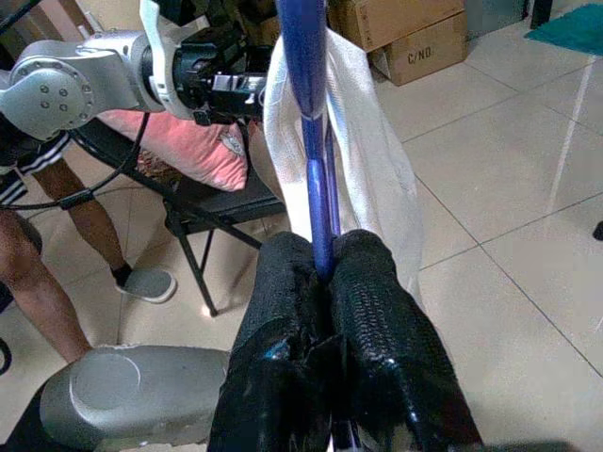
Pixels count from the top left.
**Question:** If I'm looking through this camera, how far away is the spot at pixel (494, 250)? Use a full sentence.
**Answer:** From the look of it, the spot at pixel (494, 250) is 100.4 centimetres from the camera.

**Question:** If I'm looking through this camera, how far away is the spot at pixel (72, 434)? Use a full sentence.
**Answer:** From the look of it, the spot at pixel (72, 434) is 28.6 centimetres from the camera.

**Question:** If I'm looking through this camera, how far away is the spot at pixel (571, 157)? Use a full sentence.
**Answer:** From the look of it, the spot at pixel (571, 157) is 113.3 centimetres from the camera.

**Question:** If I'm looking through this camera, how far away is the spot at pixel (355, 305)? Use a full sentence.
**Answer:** From the look of it, the spot at pixel (355, 305) is 6.5 centimetres from the camera.

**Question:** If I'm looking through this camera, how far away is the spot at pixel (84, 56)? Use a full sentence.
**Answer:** From the look of it, the spot at pixel (84, 56) is 27.2 centimetres from the camera.

